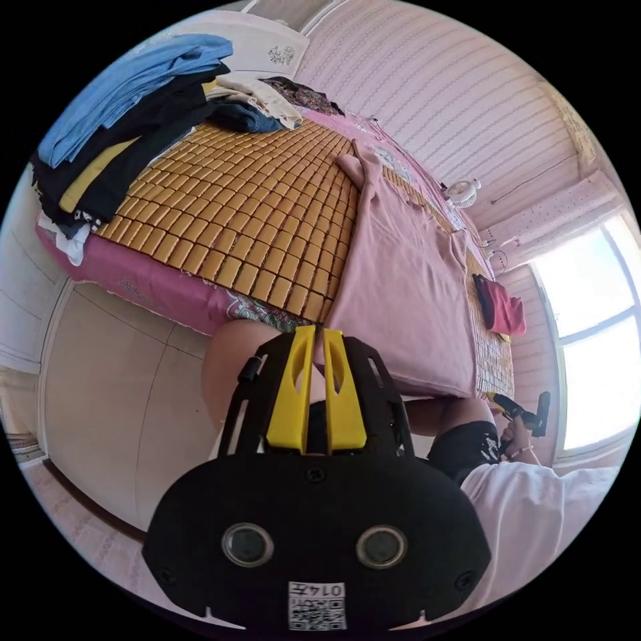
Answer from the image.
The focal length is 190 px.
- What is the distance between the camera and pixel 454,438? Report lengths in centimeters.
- about 40.7cm
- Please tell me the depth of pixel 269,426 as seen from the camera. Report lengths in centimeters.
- about 6.5cm
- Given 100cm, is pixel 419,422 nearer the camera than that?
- yes
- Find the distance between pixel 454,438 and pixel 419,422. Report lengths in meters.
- about 0.229m
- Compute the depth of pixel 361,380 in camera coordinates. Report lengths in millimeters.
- about 84mm
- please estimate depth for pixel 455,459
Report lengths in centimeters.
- about 33.6cm
